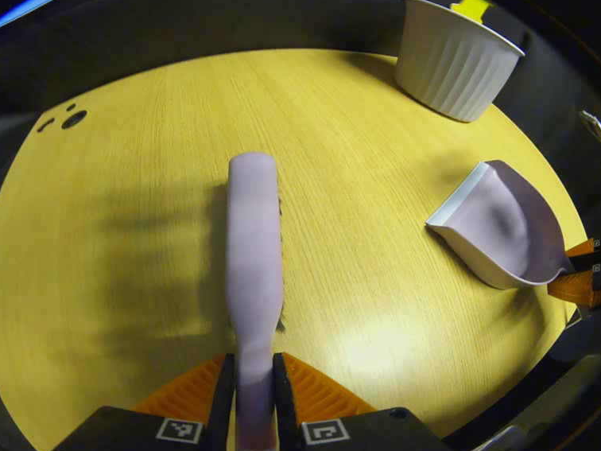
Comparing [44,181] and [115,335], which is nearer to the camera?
[115,335]

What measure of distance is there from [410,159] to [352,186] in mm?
83

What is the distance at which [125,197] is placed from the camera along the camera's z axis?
0.19 metres

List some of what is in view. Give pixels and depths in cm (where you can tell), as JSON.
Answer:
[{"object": "yellow desktop", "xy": [123, 270], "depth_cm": 16.1}, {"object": "bin", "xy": [457, 64]}, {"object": "lilac small broom", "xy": [254, 254], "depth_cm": 11.8}, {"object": "dustpan", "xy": [497, 227]}]

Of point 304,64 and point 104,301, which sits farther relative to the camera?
point 304,64

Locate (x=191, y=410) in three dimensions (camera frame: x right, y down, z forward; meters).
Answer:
(-0.037, 0.081, 0.066)

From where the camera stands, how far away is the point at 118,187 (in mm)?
193

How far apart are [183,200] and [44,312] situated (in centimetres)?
18.7

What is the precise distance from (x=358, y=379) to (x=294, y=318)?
0.234 feet

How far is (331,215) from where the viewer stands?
20.1cm

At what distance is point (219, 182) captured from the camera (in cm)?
20.2

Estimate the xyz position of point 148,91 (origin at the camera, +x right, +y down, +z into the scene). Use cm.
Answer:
(-19.9, -22.4, 26.4)

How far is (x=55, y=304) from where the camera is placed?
0.14 metres

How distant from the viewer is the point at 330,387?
94mm

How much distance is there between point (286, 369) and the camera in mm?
110

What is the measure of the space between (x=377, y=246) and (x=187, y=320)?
0.15 meters

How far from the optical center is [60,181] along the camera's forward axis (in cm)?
19.2

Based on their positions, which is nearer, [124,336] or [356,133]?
[124,336]
